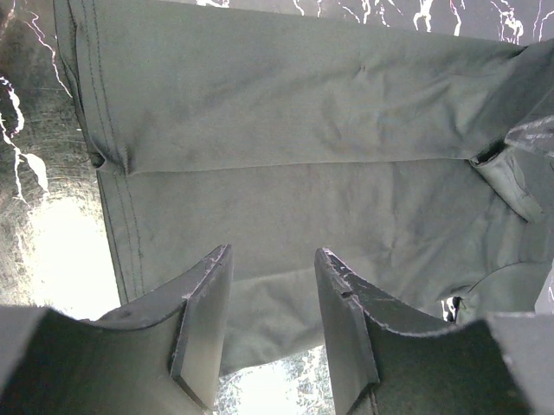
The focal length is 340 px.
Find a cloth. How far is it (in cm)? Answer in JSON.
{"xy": [275, 136], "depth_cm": 29.9}
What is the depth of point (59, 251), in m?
0.251
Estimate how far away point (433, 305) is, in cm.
41.0
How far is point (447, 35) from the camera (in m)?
0.349
